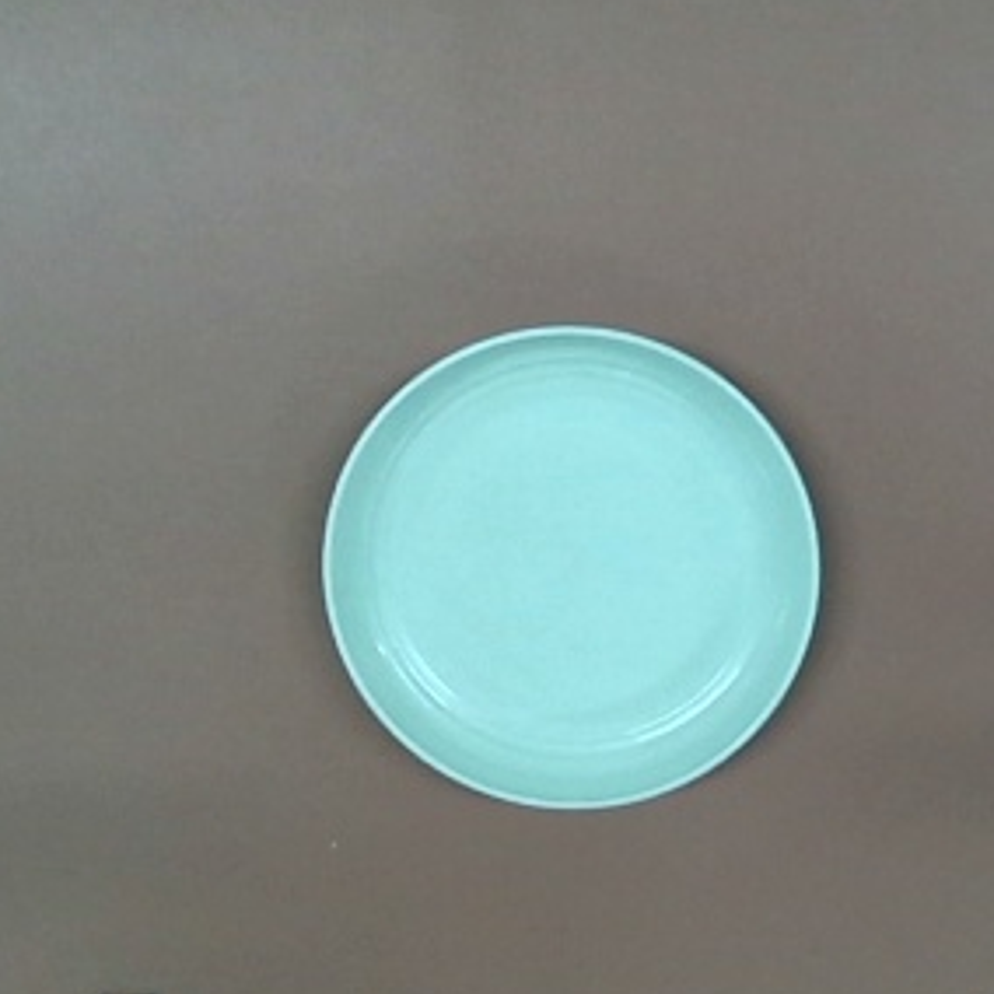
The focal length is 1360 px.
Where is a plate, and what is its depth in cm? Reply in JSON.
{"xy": [568, 537], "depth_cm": 56.1}
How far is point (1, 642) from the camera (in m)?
0.579
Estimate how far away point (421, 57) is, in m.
0.527
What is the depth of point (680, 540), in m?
0.560
